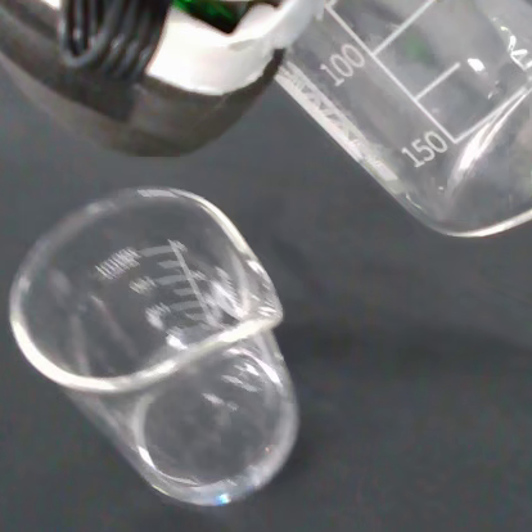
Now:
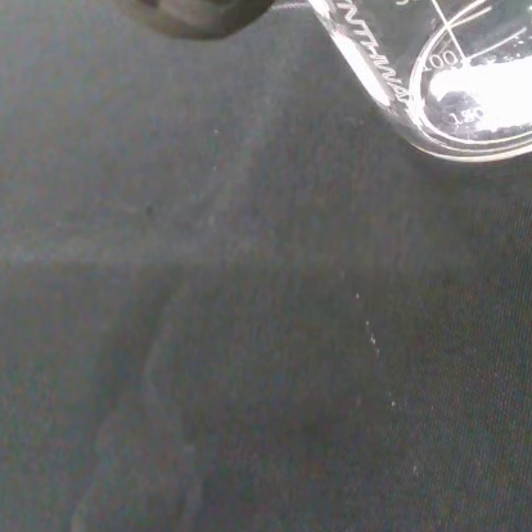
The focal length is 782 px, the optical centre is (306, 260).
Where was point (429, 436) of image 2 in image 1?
[469, 280]
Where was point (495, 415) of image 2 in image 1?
[503, 273]
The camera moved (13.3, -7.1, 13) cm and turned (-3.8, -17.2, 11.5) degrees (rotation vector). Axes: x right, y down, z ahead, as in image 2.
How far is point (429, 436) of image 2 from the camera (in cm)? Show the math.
Match in image 1: (469, 280)
Lens distortion: small
With the camera's turn undone = (469, 280) rotated by (3.8, 17.2, -11.5) degrees = (733, 165)
Disparity in x = 733 - 429 = 304 px
Pixels from centre = 733 - 306 = 427 px
Depth = (focal length * move right - pixels from centre * move ahead) / disparity = (782 * 13.3 - 427 * 13) / 304 = (10400.6 - 5551) / 304 = 4849.6 / 304 = 16.0 cm
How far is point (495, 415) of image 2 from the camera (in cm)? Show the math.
Match in image 1: (503, 273)
Lens distortion: small
With the camera's turn undone = (503, 273) rotated by (3.8, 17.2, -11.5) degrees = (774, 148)
Disparity in x = 774 - 495 = 279 px
Pixels from centre = 774 - 306 = 468 px
Depth = (focal length * move right - pixels from centre * move ahead) / disparity = (782 * 13.3 - 468 * 13) / 279 = (10400.6 - 6084) / 279 = 4316.6 / 279 = 15.5 cm
